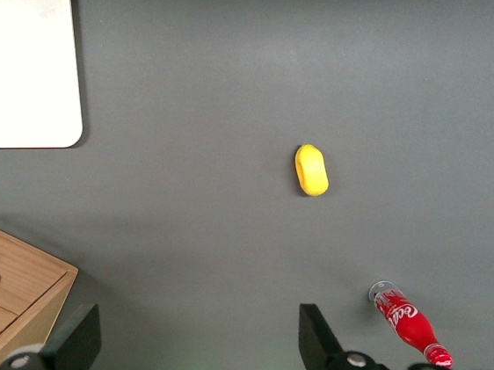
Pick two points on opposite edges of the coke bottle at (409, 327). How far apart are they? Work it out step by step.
Real size ~ 5.0 cm
Endpoints: (400, 337), (423, 315)
Apparent size = sqrt((423 - 400)**2 + (337 - 315)**2) = 32 px
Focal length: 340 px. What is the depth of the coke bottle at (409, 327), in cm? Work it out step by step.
Depth = focal length * real size / apparent size = 340 * 5.0 / 32 = 53.1 cm
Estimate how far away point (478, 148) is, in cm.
57.3
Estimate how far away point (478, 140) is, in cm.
57.0
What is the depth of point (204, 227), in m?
0.601
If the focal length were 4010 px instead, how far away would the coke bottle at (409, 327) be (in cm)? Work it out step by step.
Depth = focal length * real size / apparent size = 4010 * 5.0 / 32 = 626.6 cm
